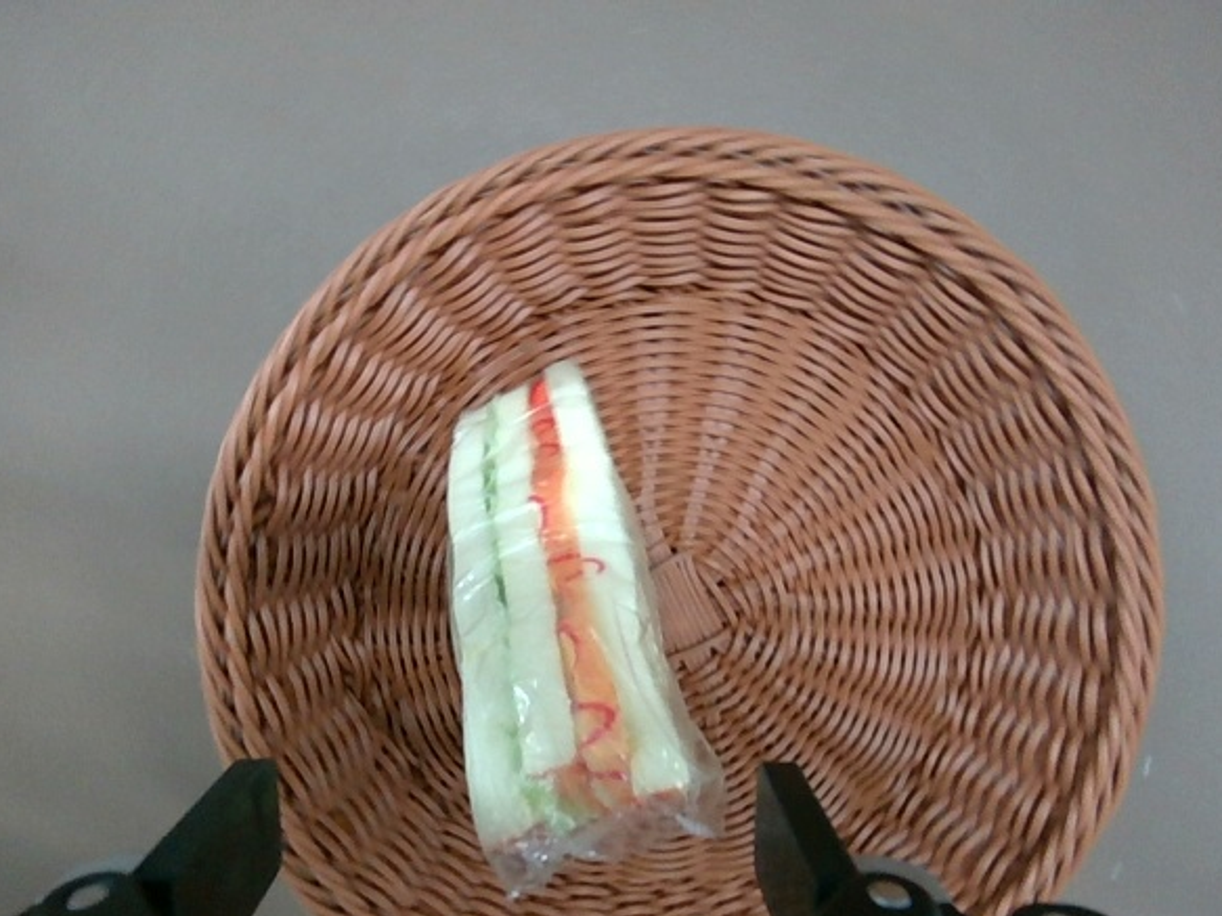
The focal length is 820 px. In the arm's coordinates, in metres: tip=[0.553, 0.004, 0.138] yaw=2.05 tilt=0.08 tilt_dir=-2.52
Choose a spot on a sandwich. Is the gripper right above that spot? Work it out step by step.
Sandwich: pixel (562, 629)
Spot straight below the gripper: (530, 739)
Gap right in the image ≈ 0.007 m
Gap up in the image ≈ 0.021 m
Image right, in the arm's axes = (cos(yaw), sin(yaw)) = (cos(2.05), sin(2.05)) = (-0.461, 0.887)
Image up, in the arm's axes = (-sin(yaw), cos(yaw)) = (-0.887, -0.461)
Move = gap right × image right + gap up × image up = 0.007 × (-0.461, 0.887) + 0.021 × (-0.887, -0.461) = (-0.022, -0.003) m
Goal = tip + move = (0.553, 0.004) + (-0.022, -0.003) = (0.531, 0.001) m
Distance to move = √((-0.022)² + (-0.003)²) = 0.022 m
Lined up (within 0.02 m)? 0.022 ≥ 0.02, so no
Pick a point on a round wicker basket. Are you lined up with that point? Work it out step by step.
Round wicker basket: pixel (914, 420)
Spot straight below the gripper: (530, 739)
Gap right in the image ≈ 0.127 m
Gap up in the image ≈ 0.073 m
Image right, in the arm's axes = (cos(yaw), sin(yaw)) = (cos(2.05), sin(2.05)) = (-0.461, 0.887)
Image up, in the arm's axes = (-sin(yaw), cos(yaw)) = (-0.887, -0.461)
Move = gap right × image right + gap up × image up = 0.127 × (-0.461, 0.887) + 0.073 × (-0.887, -0.461) = (-0.123, 0.079) m
Goal = tip + move = (0.553, 0.004) + (-0.123, 0.079) = (0.430, 0.083) m
Distance to move = √((-0.123)² + 0.079²) = 0.146 m
Lined up (within 0.02 m)? 0.146 ≥ 0.02, so no
